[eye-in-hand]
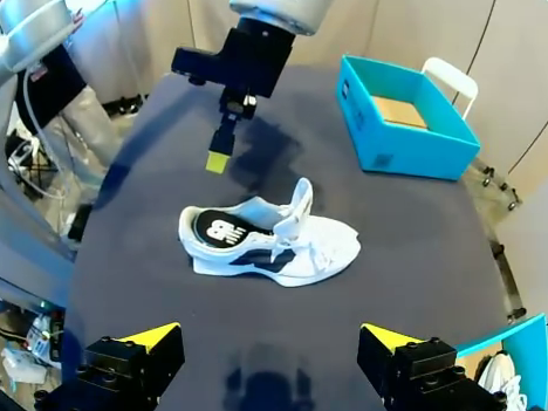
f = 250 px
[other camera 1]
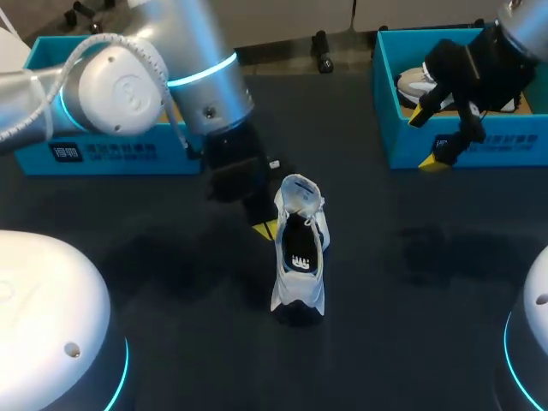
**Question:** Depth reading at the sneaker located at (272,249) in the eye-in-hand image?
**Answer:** Approximately 344mm.

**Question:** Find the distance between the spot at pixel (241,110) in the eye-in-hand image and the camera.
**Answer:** Approximately 225mm.

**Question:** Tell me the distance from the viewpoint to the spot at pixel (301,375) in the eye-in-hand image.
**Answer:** Approximately 309mm.

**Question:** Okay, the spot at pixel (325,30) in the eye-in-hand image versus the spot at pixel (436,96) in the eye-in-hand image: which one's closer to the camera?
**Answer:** The spot at pixel (436,96) in the eye-in-hand image.

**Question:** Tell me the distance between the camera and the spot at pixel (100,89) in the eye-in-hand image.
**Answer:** Approximately 1862mm.

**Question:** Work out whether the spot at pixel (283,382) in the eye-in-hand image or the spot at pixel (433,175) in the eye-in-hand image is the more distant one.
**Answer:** The spot at pixel (433,175) in the eye-in-hand image.

